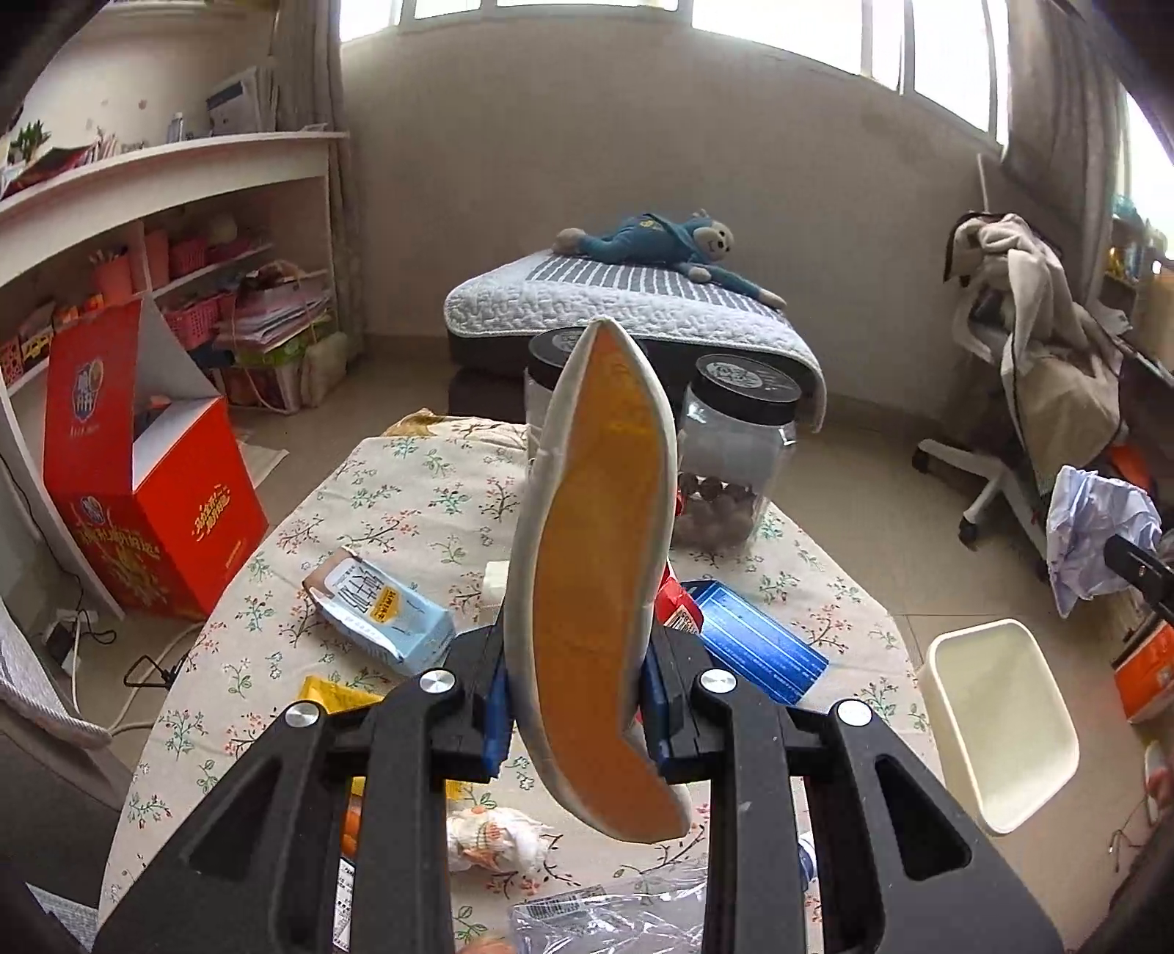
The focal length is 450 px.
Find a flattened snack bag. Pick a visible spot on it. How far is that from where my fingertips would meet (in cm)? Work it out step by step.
Where the fingertips would meet: at (577, 604), depth ≈ 13.1 cm
Flattened snack bag: at (594, 580), depth ≈ 8.5 cm
Ahead = object depth - fingertip depth = 8.5 - 13.1 = -4.6 cm
Right of the fingertips ≈ 0.3 cm
Down from the fingertips ≈ -1.7 cm
Straight-line distance = sqrt(ahead^2 + right^2 + down^2) = sqrt((-4.6)^2 + 0.3^2 + (-1.7)^2) = 4.9 cm
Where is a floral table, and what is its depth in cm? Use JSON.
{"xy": [412, 499], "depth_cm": 41.9}
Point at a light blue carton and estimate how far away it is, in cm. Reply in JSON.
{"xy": [382, 609], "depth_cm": 29.2}
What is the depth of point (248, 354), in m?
0.888
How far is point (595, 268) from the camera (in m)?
0.755
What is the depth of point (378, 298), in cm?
119.1
